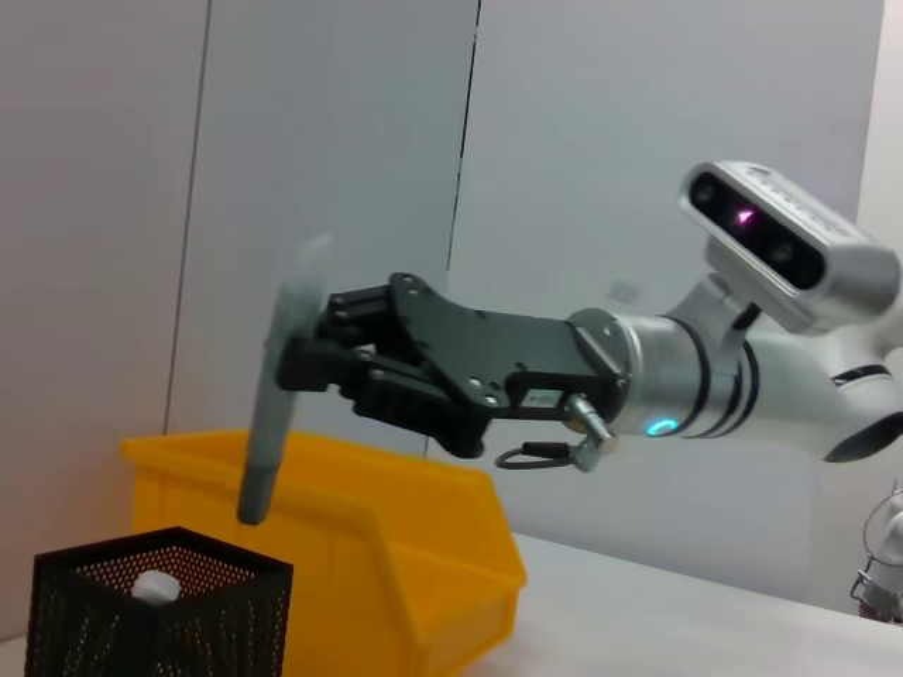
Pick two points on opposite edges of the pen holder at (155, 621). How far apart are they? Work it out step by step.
Real size ~ 9.7 cm
Edge pixels: (31, 602), (289, 602)
Apparent size = 289 - 31 = 258 px
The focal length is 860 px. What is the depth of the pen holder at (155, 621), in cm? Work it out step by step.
Distance from the camera = focal length * real size / apparent size = 860 * 9.7 / 258 = 32.3 cm
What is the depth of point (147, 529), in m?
0.52
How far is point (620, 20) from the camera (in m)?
0.89
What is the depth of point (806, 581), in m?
0.81
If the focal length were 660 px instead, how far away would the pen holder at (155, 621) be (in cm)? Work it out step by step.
Distance from the camera = focal length * real size / apparent size = 660 * 9.7 / 258 = 24.8 cm
